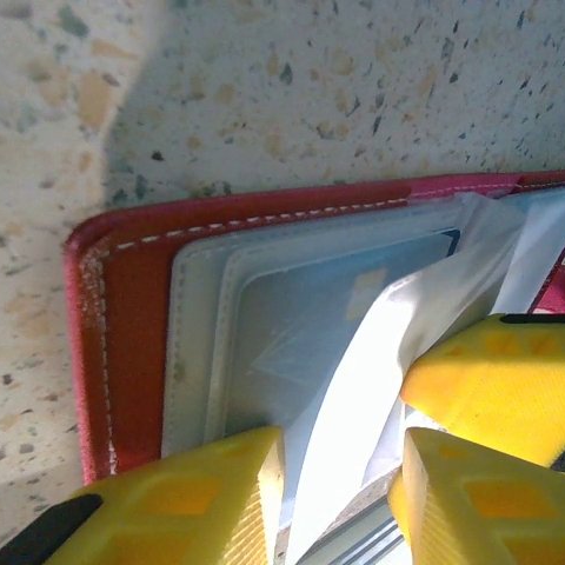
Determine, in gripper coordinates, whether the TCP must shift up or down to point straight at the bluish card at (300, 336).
Up
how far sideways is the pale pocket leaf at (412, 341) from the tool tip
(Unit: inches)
0.7 in right
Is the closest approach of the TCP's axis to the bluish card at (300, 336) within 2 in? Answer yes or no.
Yes
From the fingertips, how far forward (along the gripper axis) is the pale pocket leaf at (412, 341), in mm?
~37 mm
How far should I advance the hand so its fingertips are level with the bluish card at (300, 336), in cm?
~0.7 cm
